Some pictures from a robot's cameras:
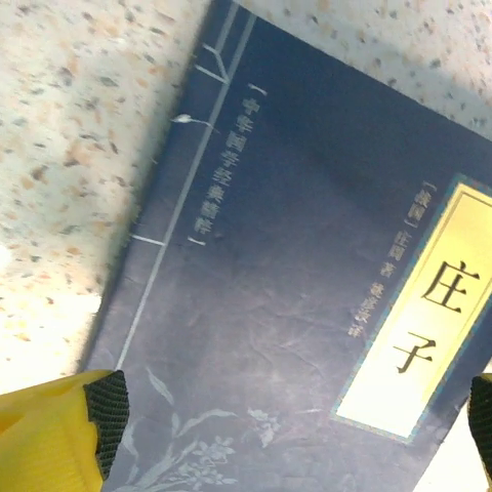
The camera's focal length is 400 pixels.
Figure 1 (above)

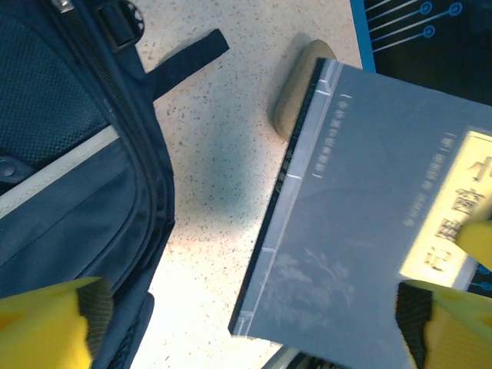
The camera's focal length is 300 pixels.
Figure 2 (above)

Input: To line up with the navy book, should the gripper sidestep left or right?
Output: right
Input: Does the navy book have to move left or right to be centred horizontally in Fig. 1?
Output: left
